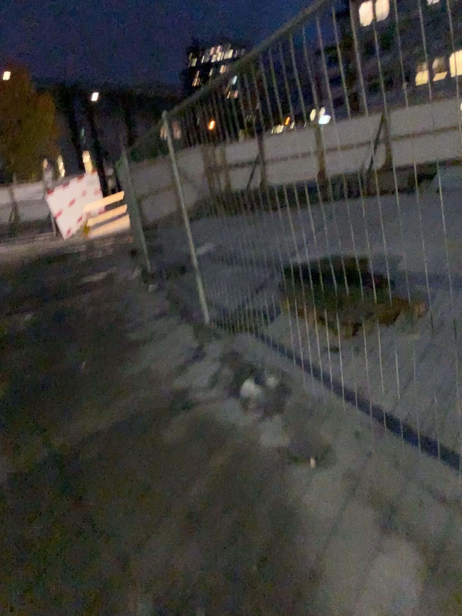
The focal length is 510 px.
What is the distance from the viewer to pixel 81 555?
7.26ft

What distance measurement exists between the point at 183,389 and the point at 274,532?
1.82 m

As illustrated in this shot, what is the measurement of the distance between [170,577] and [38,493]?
1.14 m

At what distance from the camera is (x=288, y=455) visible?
267 cm

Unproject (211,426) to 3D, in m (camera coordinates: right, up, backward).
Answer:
(-0.11, -0.77, -3.18)

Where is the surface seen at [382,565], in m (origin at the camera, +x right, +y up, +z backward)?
(0.55, -0.96, -1.86)

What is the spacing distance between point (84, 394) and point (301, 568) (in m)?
2.65

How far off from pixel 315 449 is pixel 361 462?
11.1 inches

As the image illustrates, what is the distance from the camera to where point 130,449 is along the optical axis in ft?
10.1

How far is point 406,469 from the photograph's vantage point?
2.24 metres

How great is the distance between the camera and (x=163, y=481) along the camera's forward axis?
2.66 m

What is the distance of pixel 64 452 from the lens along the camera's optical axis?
10.5 ft

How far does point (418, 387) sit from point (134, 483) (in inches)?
68.5

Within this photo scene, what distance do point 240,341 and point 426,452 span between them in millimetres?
1635

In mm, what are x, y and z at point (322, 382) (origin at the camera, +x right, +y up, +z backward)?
(478, -420, -2639)

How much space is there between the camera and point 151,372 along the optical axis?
14.2ft

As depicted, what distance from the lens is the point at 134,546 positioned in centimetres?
221

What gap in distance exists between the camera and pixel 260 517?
224 centimetres
